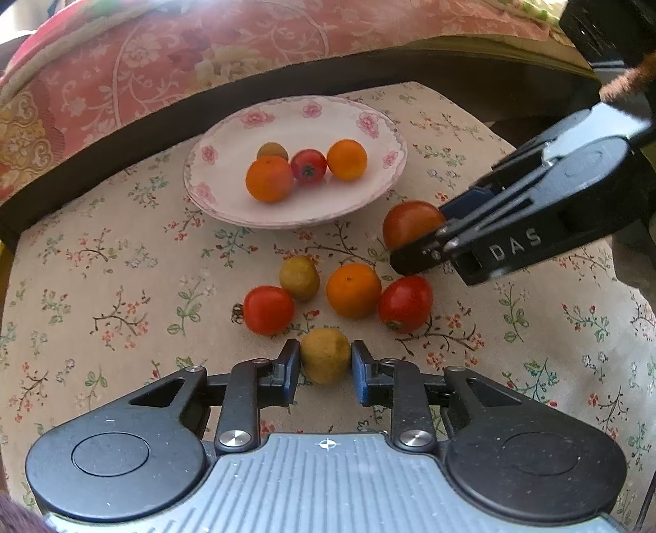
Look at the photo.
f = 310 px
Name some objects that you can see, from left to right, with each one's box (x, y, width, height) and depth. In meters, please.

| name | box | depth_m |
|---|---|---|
| white floral plate | [184, 96, 223, 133] | 0.244 |
| orange fruit | [246, 155, 48, 48] | 0.209 |
| orange fruit | [326, 264, 56, 55] | 0.168 |
| orange fruit | [326, 139, 41, 42] | 0.220 |

